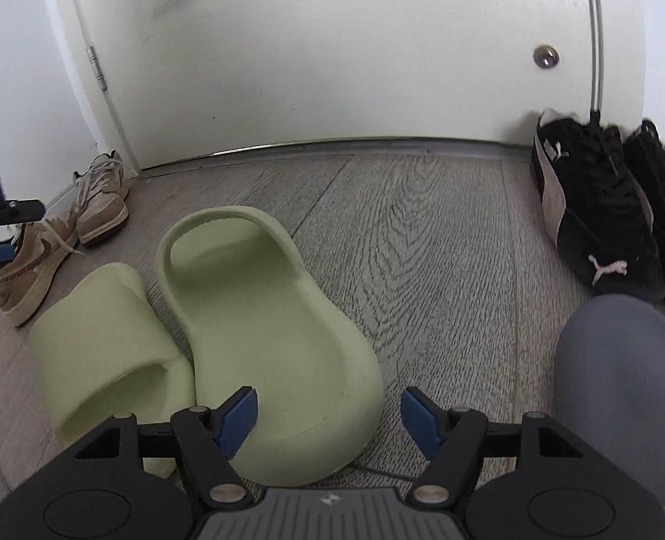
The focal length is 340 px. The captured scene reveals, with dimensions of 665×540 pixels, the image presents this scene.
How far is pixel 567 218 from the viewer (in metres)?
0.229

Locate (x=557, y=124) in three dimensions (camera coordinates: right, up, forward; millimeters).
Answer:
(214, 147, 258)

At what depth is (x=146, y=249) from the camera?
387 mm

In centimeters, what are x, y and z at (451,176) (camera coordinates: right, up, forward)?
(13.8, 11.1, 37.6)

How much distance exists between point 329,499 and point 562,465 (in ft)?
0.163

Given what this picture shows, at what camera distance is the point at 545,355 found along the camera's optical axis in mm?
177

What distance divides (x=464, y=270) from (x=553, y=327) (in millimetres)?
82

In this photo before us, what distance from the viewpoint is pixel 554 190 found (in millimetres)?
248

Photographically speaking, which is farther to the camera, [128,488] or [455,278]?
[455,278]

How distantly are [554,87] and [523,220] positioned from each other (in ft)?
0.704

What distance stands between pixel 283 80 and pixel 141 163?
382mm

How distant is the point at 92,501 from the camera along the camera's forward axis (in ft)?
0.132

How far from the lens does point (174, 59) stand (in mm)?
451

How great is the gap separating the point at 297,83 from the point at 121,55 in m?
0.371

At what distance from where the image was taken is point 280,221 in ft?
1.179

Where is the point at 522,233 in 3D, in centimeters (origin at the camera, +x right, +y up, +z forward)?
(16.9, 3.7, 27.3)

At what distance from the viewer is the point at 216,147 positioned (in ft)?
1.810

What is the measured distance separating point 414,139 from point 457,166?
0.080 metres

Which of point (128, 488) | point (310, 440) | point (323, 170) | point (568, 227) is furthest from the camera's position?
point (323, 170)

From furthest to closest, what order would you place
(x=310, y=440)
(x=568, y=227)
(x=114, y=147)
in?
(x=114, y=147)
(x=568, y=227)
(x=310, y=440)

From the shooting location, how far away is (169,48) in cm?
43.8

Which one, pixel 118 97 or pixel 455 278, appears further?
pixel 118 97

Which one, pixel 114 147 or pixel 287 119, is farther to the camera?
pixel 114 147
